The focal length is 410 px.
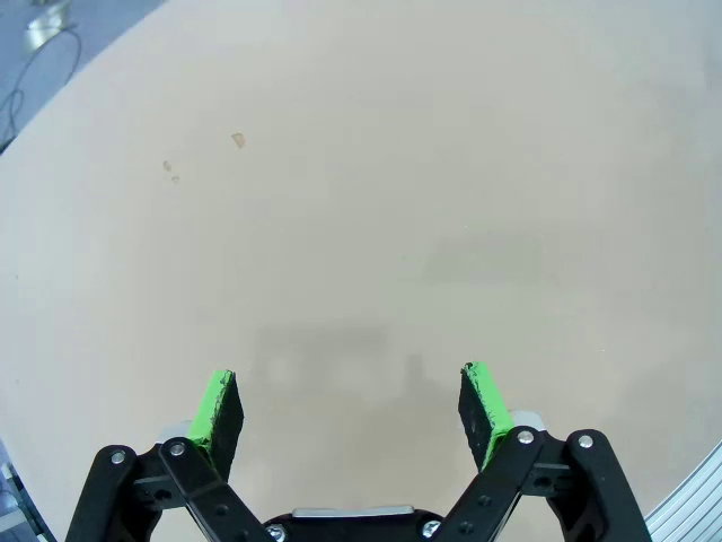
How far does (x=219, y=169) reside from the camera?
0.268 meters

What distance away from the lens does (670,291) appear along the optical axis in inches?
8.98

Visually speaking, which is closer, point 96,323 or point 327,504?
point 327,504

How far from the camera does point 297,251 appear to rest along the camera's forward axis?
0.257 metres

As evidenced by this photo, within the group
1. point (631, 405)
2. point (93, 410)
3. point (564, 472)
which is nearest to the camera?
point (564, 472)

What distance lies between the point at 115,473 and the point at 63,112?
371mm

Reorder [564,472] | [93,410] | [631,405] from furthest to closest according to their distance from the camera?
1. [93,410]
2. [631,405]
3. [564,472]

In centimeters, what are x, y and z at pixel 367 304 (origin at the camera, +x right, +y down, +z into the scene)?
(0.4, 1.7, 24.9)

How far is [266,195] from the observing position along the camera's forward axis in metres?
0.262

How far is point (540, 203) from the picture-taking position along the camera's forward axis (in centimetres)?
24.4

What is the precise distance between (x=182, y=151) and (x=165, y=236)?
64mm

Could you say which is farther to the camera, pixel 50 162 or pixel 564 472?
pixel 50 162

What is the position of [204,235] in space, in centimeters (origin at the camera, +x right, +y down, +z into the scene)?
(-10.6, -2.8, 26.4)

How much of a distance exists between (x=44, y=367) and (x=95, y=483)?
0.288 m

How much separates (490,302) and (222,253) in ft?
0.574

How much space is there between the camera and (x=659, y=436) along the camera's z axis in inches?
8.64

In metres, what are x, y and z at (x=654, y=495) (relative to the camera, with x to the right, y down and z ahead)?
(0.219, 0.163, 0.215)

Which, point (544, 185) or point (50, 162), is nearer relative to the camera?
point (544, 185)

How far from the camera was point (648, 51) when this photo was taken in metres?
0.244

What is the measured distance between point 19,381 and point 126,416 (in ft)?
0.462

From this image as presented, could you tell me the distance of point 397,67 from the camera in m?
0.262

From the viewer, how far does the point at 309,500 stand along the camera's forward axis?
0.241m

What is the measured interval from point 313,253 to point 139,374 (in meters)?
0.156
